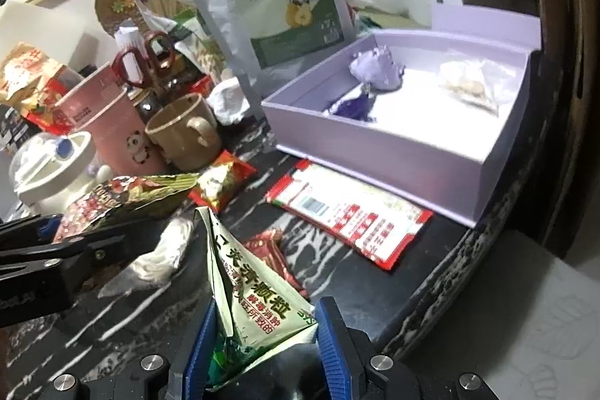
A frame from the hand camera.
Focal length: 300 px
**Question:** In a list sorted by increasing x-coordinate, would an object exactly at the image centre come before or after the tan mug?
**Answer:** after

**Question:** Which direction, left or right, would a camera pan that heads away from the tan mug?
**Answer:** right

